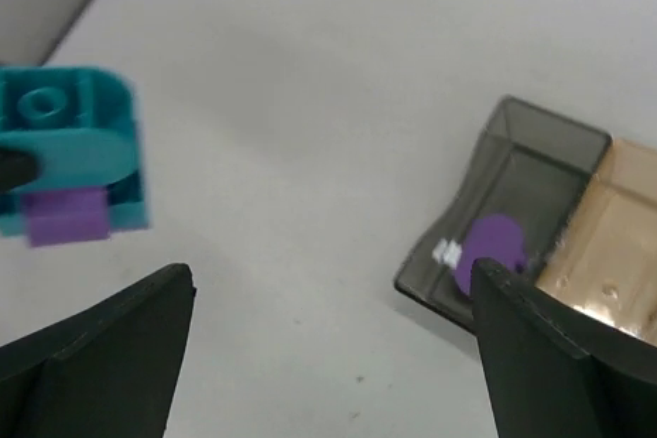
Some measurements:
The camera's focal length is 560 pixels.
what is distance of the amber bin near column 653, row 216 to the camera
A rough figure will do.

~0.40 m

How far in front of the end effector tip, along its axis, is the purple brick near column 62, row 216? A rough figure will do.

~0.06 m

Is 0.059 m more than the distance from the fingertips to the small teal-and-purple lego near column 69, row 115?

no

need to line the fingers up with the amber bin near column 653, row 216, which way, left or right?

right

Which way should the end effector shift to line up with the purple brick near column 62, row 216, left or right?

left

